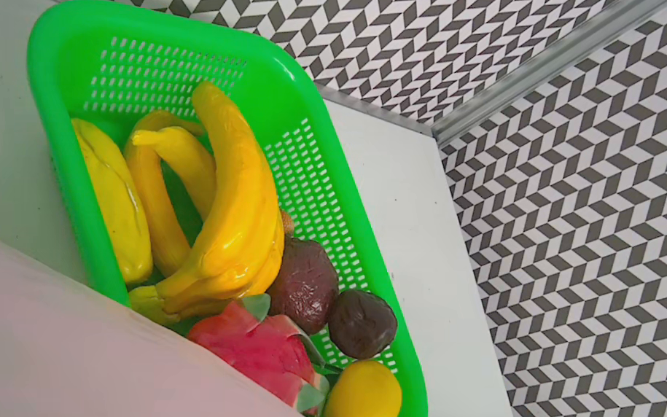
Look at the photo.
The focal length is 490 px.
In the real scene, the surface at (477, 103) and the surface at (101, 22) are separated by 63.1cm, point to point.
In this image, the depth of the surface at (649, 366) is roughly 67.7cm.
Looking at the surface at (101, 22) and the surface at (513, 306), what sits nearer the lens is the surface at (101, 22).
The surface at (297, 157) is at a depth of 49.1cm.
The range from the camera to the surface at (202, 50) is 42.2cm.
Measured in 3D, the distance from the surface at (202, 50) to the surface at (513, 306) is 61.7cm.
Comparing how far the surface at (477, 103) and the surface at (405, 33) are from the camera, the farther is the surface at (477, 103).
